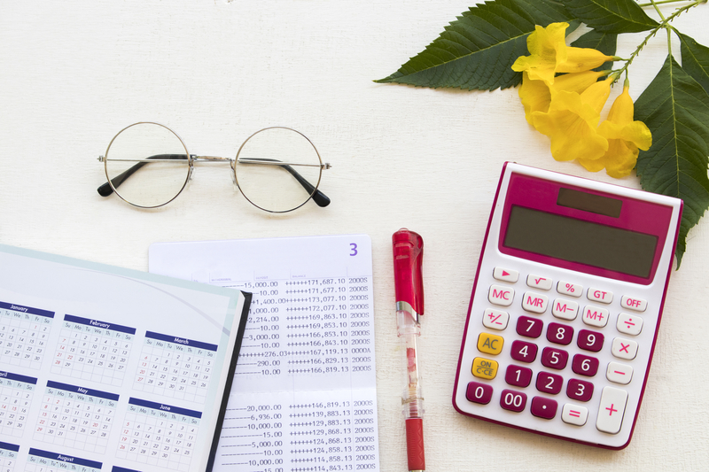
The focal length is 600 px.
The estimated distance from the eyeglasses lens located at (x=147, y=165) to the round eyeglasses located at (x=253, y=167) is 2.5in.
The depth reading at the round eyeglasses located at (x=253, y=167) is 13.6in.
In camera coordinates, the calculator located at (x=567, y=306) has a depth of 12.4in.
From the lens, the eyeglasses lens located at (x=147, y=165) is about 13.7in away.
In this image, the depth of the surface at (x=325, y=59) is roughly 13.9in.
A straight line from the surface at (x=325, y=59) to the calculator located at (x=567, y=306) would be 7.7in long.
